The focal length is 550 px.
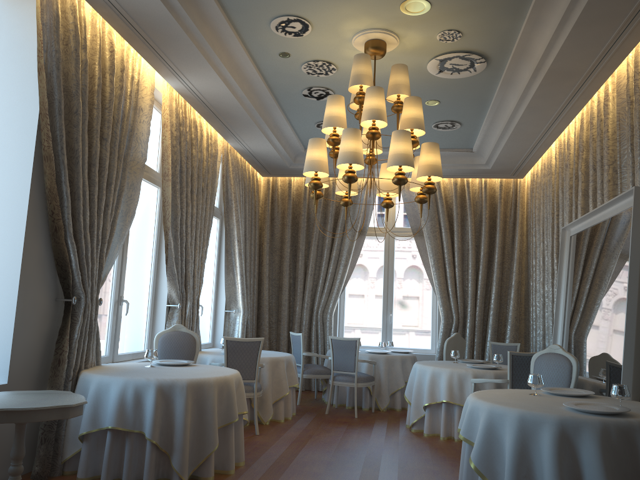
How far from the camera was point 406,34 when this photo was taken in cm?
573

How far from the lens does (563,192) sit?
8.01 metres

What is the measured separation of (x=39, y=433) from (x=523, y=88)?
20.0 ft

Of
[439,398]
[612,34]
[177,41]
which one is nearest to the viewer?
[612,34]

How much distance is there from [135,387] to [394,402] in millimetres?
5054

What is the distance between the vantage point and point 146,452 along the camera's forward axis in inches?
174

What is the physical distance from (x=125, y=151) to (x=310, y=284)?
5271 mm

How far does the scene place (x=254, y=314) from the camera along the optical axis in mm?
10351

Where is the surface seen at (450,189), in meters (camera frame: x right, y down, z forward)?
(2.50, -0.97, 10.59)

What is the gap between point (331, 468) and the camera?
5.15m

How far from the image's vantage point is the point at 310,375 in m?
8.69

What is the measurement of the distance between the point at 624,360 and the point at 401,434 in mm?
3047

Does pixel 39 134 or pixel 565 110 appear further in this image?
pixel 565 110

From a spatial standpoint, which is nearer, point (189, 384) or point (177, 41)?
point (189, 384)

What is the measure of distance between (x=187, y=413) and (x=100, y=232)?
192 centimetres

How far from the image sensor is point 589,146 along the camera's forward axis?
7028mm

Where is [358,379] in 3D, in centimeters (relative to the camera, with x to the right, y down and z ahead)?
(55, 199, 791)

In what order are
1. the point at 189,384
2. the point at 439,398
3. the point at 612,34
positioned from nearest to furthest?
the point at 189,384 < the point at 612,34 < the point at 439,398

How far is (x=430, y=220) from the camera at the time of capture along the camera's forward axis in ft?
33.9

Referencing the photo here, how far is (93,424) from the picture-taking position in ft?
14.7

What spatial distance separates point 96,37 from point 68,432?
3.61m

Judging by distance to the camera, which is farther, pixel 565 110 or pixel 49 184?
pixel 565 110

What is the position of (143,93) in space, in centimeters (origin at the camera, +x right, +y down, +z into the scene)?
(-203, -169, 637)
